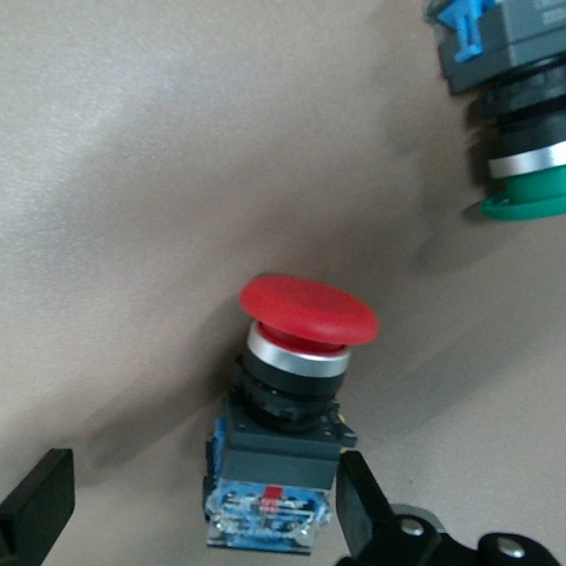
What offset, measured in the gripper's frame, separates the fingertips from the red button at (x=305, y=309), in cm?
Estimate: 2.9 cm right, 6.0 cm up and 3.9 cm back.
